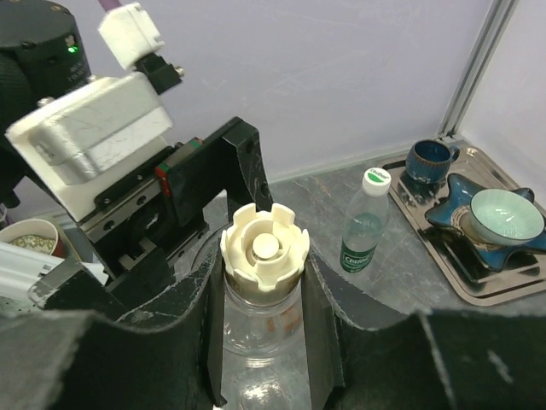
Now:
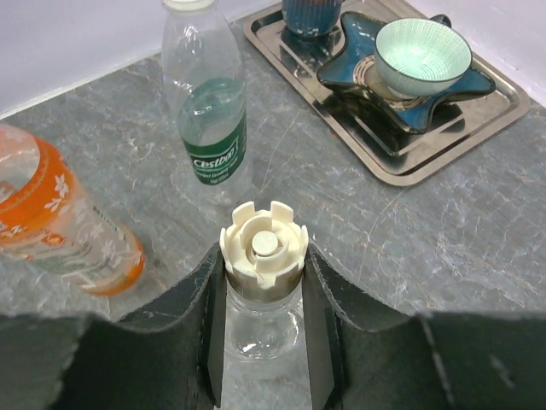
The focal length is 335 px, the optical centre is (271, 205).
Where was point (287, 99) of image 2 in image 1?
[400, 224]
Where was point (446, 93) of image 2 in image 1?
[523, 246]
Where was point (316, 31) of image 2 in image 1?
[429, 180]
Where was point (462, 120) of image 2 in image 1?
[537, 267]
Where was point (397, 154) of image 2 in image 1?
[477, 281]
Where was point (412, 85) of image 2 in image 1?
[493, 237]
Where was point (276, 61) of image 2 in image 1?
[395, 194]
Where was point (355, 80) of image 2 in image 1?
[452, 221]
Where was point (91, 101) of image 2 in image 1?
hidden
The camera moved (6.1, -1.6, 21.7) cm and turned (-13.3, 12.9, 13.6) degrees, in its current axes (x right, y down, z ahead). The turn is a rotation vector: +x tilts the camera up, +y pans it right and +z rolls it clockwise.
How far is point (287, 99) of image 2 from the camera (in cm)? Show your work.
In image 1: (400, 224)
Lens distortion: small
Without the rotation = (400, 224) rotated by (13.3, -12.9, -13.6) degrees = (313, 126)
Disparity in y = 126 - 99 = 27 px
Pixels from centre = 126 - 205 = -79 px
Depth = (focal length × move down - pixels from centre × move ahead) / disparity = (335 × (-1.6) - (-79) × 21.7) / 27 = (-536 - (-1714.3)) / 27 = 1178.3 / 27 = 43.6 cm
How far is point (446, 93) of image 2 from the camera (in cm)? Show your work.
In image 1: (523, 246)
Lens distortion: small
Without the rotation = (523, 246) rotated by (13.3, -12.9, -13.6) degrees = (417, 122)
Disparity in x = 417 - 446 = -29 px
Pixels from centre = 417 - 271 = 146 px
Depth = (focal length × move right - pixels from centre × move ahead) / disparity = (335 × 6.1 - 146 × 21.7) / (-29) = (2043.5 - 3168.2) / (-29) = -1124.7 / (-29) = 38.8 cm
